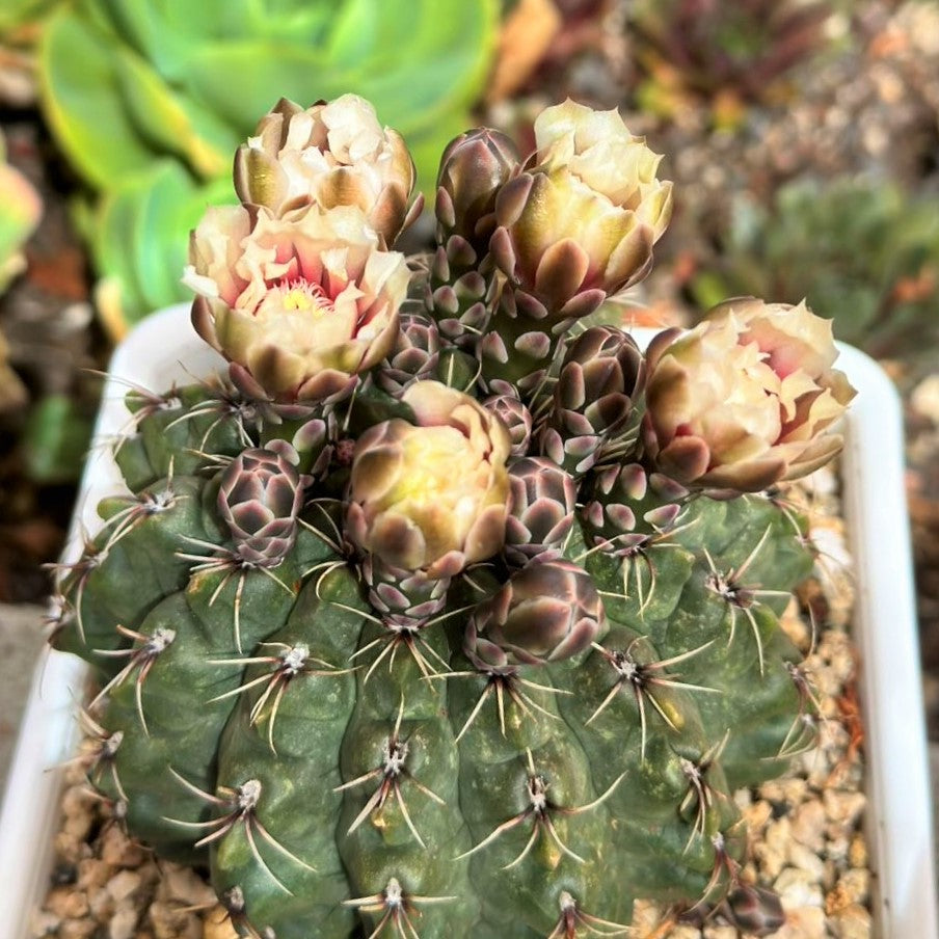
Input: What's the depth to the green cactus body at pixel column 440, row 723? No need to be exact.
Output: ~19 cm
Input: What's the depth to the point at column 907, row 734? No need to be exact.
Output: ~24 cm
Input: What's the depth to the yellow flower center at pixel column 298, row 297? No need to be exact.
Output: ~17 cm
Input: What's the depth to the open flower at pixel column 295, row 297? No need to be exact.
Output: ~17 cm
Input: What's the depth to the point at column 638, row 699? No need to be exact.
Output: ~19 cm
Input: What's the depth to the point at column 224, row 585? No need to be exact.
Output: ~19 cm
